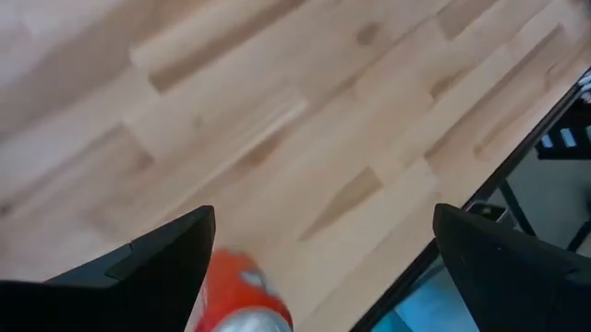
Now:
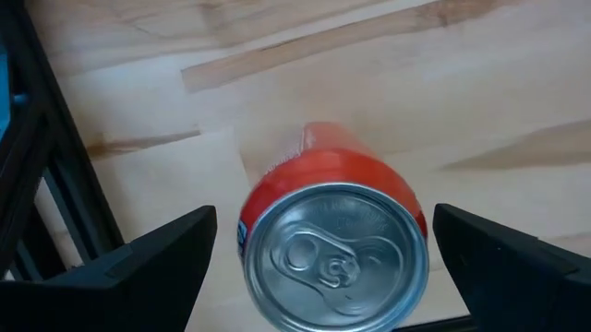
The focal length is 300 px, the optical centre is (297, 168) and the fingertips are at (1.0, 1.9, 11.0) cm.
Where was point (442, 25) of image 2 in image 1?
[256, 165]
